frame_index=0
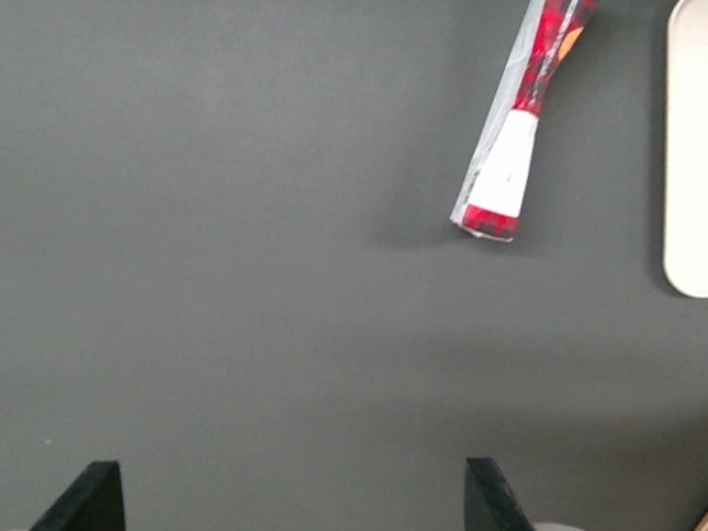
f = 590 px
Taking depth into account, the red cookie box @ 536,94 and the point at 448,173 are 13.3cm apart.
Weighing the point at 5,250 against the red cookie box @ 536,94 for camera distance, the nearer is the red cookie box @ 536,94.
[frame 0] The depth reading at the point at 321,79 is 52.9cm.
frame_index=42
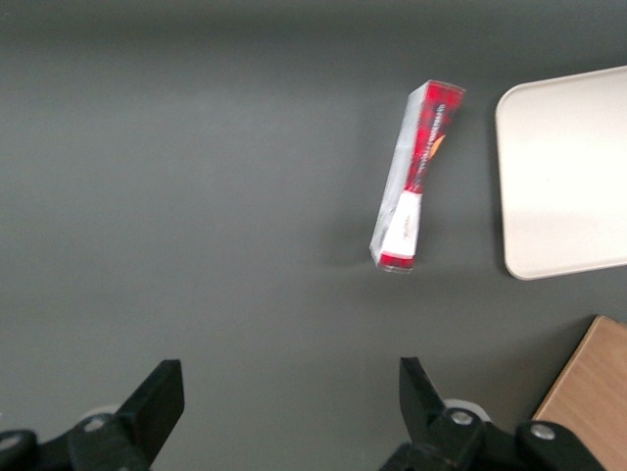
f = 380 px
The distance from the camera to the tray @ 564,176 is 51.4cm.
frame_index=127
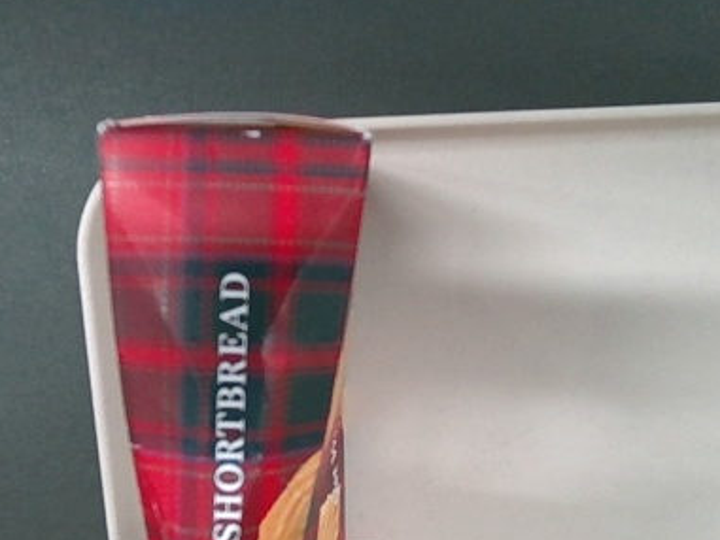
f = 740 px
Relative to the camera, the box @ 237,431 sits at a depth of 10.1cm.
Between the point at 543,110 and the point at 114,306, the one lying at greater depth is the point at 543,110.
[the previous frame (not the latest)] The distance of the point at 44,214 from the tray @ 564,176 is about 73.0cm.
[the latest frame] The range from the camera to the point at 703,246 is 22.4cm.
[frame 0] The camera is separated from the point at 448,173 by 53.5cm.
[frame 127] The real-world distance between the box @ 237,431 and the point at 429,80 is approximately 14.0cm.
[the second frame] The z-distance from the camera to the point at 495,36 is 48.1cm.
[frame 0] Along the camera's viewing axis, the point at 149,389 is 57.9cm out.
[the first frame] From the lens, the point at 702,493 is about 56.1cm away.
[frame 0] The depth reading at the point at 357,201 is 54.2cm.
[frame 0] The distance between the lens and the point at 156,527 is 60.0cm.
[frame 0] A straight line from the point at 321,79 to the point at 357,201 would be 11.4cm long.
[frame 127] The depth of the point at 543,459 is 22.3cm.
